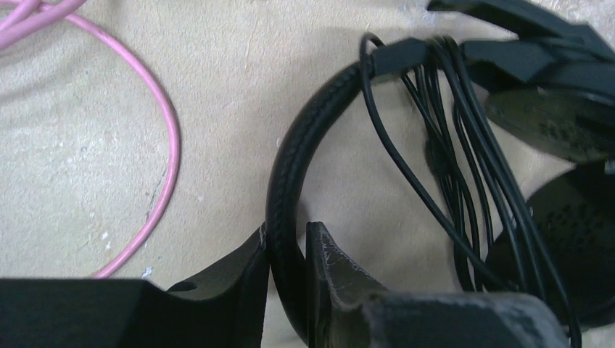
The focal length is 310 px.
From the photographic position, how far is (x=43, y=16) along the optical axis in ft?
0.384

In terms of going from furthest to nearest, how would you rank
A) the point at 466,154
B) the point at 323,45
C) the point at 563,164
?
1. the point at 563,164
2. the point at 466,154
3. the point at 323,45

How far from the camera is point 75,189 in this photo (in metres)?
0.132

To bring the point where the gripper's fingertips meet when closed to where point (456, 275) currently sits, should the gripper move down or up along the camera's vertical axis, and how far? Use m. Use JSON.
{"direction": "down", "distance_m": 0.035}

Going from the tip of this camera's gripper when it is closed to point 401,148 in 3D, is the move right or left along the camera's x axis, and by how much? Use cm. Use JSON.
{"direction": "right", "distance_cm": 5.6}

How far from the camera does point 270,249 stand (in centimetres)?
12.0

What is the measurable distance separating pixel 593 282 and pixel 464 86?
9.6 centimetres

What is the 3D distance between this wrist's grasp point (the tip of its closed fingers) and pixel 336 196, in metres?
0.029

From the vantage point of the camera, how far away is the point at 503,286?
0.146 m

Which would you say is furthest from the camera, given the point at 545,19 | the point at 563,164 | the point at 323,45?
the point at 563,164

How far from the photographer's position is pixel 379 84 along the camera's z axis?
16.2cm

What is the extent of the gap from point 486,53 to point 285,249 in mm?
111

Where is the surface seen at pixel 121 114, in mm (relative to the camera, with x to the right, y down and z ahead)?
(-83, -27, 134)

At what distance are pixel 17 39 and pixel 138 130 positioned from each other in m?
0.050

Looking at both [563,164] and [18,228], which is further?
[563,164]

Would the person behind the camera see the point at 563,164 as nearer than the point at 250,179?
No

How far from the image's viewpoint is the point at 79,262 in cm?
13.5

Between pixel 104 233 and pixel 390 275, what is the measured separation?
0.477 ft

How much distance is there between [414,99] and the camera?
6.45 inches

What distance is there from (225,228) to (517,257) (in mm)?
130

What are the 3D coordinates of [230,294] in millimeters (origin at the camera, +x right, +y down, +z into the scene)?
(-18, 26, 67)

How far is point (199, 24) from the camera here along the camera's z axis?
13.8cm

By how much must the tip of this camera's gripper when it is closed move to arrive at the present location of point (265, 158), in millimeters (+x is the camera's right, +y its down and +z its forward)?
(-15, -34, 3)

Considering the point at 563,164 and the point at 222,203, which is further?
the point at 563,164

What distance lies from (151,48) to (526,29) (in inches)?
6.19

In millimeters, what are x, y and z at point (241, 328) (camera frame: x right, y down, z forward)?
(-17, 36, 73)

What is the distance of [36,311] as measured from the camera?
0.032m
